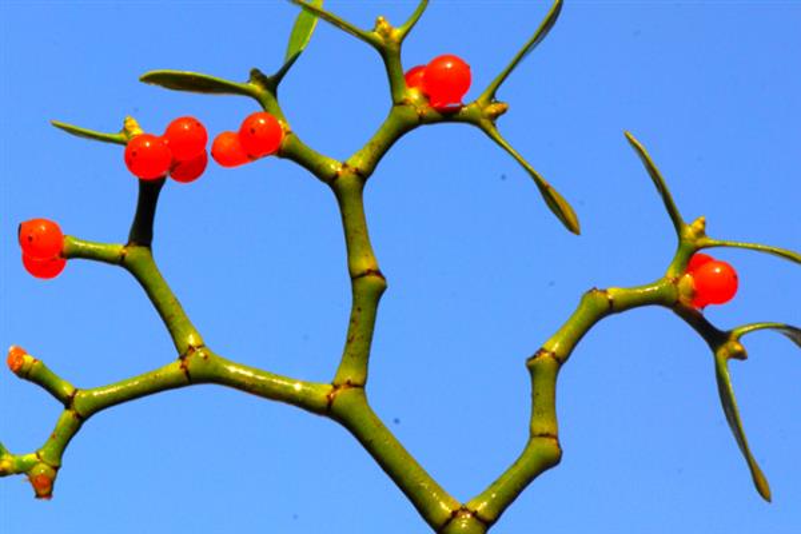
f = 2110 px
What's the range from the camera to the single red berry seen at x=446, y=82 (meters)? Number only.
0.343

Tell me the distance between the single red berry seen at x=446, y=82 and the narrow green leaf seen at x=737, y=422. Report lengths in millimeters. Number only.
74

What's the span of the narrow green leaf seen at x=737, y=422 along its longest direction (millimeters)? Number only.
26

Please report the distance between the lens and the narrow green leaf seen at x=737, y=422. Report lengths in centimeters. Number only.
34.7

